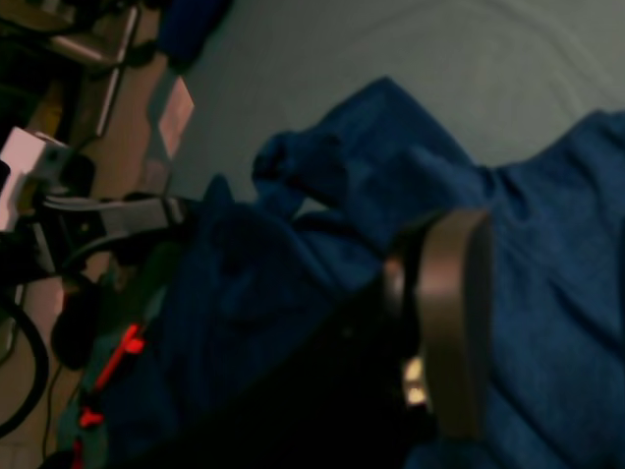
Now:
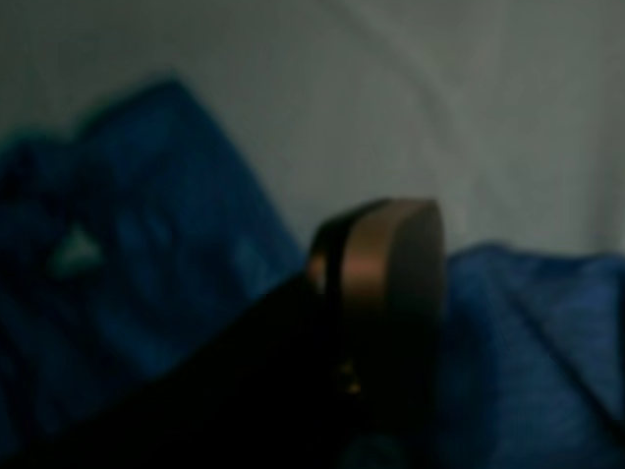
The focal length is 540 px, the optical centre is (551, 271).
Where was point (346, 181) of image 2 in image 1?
[536, 132]
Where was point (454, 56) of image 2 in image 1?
[607, 52]
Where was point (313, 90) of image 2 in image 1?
[519, 87]
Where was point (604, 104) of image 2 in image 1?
out of view
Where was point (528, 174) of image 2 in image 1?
out of view
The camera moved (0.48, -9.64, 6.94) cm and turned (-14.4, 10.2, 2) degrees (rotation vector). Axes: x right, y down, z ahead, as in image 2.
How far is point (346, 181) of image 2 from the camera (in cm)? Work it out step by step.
Match in image 1: (536, 132)
Lens distortion: small
With the camera's turn undone = (536, 132) rotated by (14.4, -10.2, -2) degrees = (423, -30)
Disparity in y = -30 - 181 = -211 px
Pixels from centre = -30 - 271 = -301 px
Depth = (focal length × move down - pixels from centre × move ahead) / disparity = (540 × (-9.64) - (-301) × 6.94) / (-211) = (-5205.6 - (-2088.94)) / (-211) = -3116.66 / (-211) = 14.8 cm
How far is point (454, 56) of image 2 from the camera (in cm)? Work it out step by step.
Match in image 1: (607, 52)
Lens distortion: small
With the camera's turn undone = (607, 52) rotated by (14.4, -10.2, -2) degrees = (500, -128)
Disparity in y = -128 - 56 = -184 px
Pixels from centre = -128 - 271 = -399 px
Depth = (focal length × move down - pixels from centre × move ahead) / disparity = (540 × (-9.64) - (-399) × 6.94) / (-184) = (-5205.6 - (-2769.06)) / (-184) = -2436.54 / (-184) = 13.2 cm
